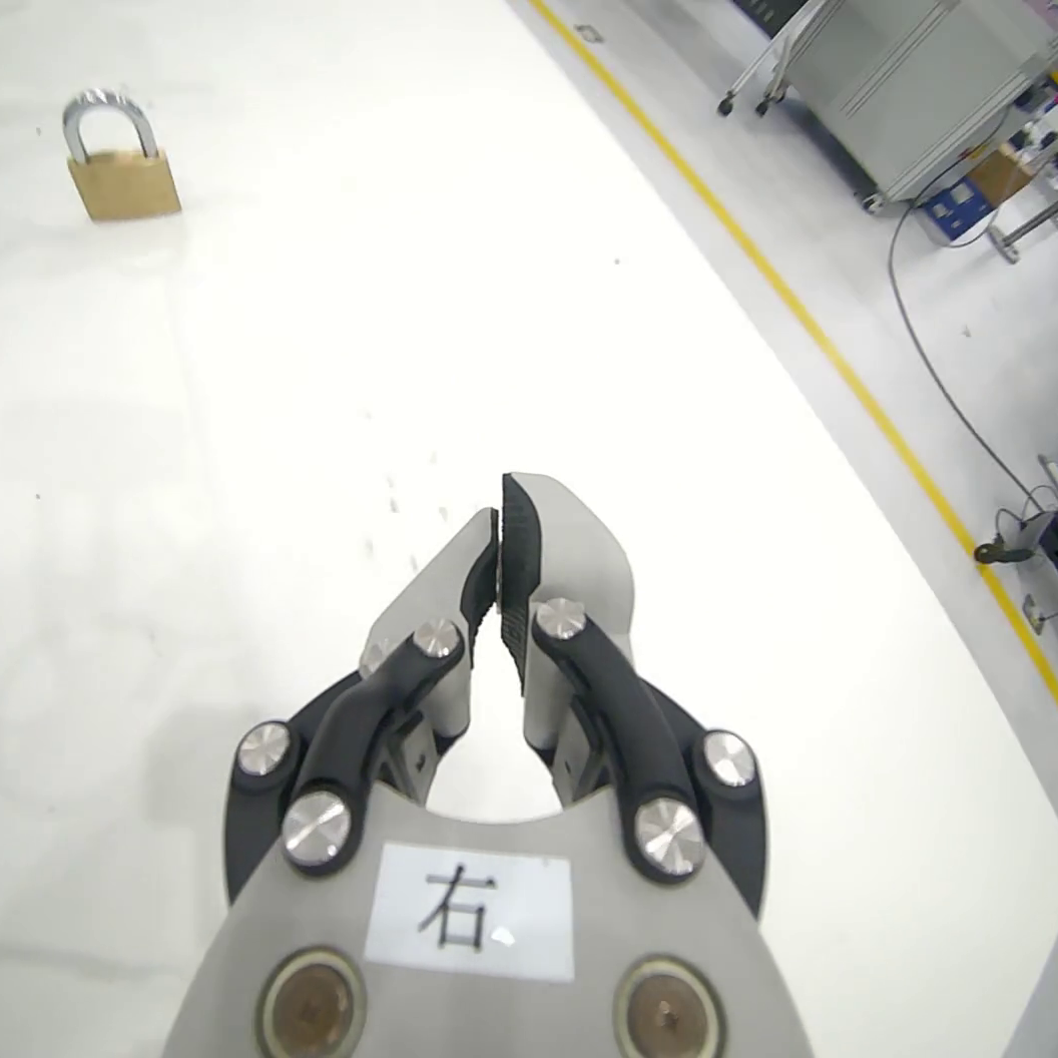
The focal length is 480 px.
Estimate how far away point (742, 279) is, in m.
1.765
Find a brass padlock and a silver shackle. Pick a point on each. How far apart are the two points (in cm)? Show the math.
Brass padlock: at (119, 185), depth ≈ 22.4 cm
Silver shackle: at (92, 97), depth ≈ 20.3 cm
Gap across the image ≈ 3.1 cm
Depth gap = 22.4 − 20.3 = 2.1 cm
Straight-line distance = √(gap across the image² + depth gap²) = √(3.1² + 2.1²) = 3.7 cm
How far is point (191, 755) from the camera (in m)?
0.175
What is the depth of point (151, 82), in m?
0.278
